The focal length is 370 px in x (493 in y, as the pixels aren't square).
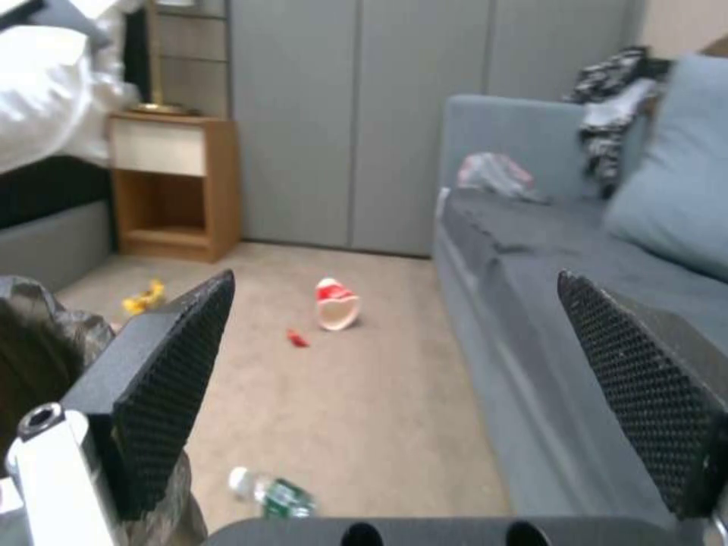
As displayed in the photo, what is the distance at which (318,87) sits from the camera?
5.373 feet

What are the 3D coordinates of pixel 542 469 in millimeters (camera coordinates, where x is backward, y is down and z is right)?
(-545, 222, 269)

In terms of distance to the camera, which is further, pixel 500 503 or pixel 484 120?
pixel 484 120

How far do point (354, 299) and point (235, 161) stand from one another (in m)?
0.88

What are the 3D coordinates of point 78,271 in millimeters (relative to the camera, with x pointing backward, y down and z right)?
(-1268, 0, -980)

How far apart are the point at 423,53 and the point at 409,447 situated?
1305 millimetres

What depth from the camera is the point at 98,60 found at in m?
1.35

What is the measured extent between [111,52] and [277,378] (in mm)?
1226

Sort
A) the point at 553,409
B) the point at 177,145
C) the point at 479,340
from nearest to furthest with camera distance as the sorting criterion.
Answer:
the point at 553,409
the point at 479,340
the point at 177,145

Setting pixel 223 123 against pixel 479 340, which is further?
pixel 223 123

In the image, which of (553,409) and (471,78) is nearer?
(553,409)

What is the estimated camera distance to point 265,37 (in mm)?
1588

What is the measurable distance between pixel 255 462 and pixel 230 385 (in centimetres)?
22.6

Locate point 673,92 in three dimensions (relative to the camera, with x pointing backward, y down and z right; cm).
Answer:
(-91.6, -33.8, 78.4)

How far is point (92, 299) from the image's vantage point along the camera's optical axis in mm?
1182

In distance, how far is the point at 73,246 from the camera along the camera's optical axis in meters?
1.25

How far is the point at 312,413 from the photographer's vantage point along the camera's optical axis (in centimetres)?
80.0

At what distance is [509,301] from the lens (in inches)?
25.69

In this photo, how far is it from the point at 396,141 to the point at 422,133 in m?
0.12

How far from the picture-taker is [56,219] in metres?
1.17

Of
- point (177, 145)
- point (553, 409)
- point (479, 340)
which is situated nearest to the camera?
point (553, 409)

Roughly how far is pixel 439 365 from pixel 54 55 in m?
1.33

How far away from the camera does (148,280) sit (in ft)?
4.41
